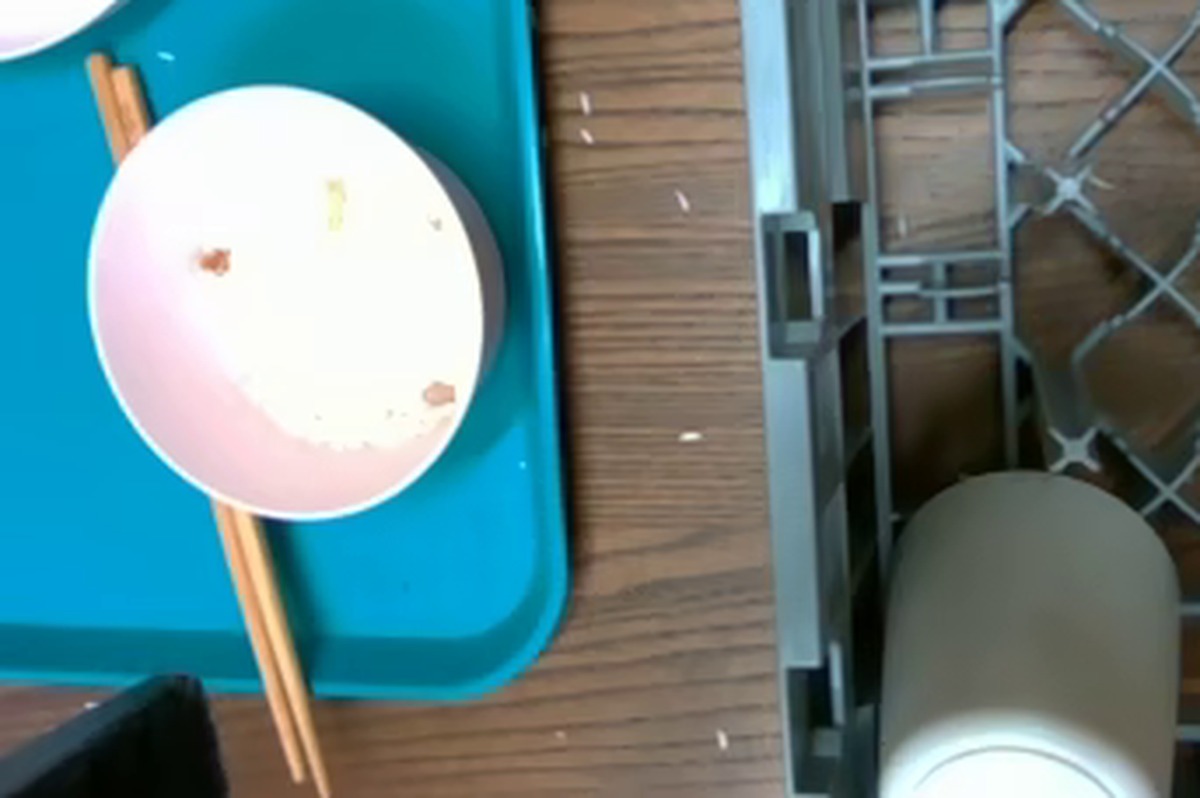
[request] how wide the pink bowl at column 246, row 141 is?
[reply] 4.5 inches
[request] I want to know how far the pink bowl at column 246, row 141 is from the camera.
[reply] 12.7 inches
